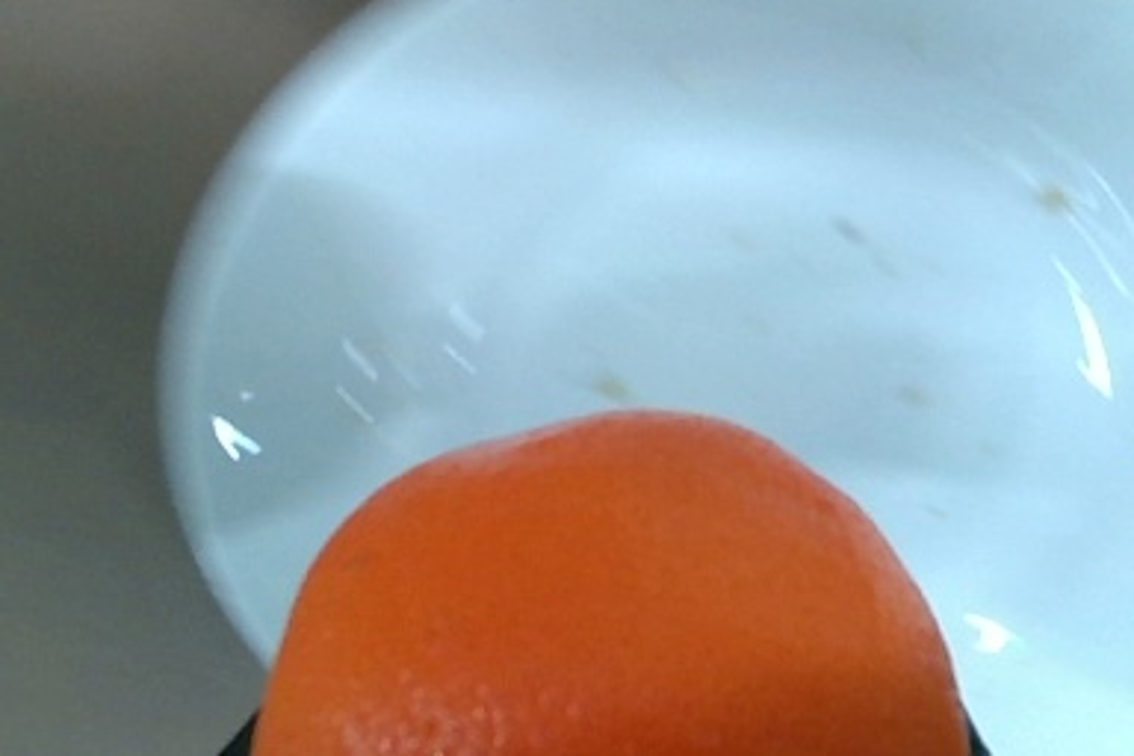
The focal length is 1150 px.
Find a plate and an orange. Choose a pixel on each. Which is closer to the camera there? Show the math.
Plate: at (872, 166), depth ≈ 22.0 cm
Orange: at (609, 683), depth ≈ 10.6 cm
Compare the depths: 10.6 < 22.0
Answer: orange
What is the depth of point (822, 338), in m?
0.237
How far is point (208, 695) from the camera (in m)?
0.285
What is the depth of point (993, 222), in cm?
22.6
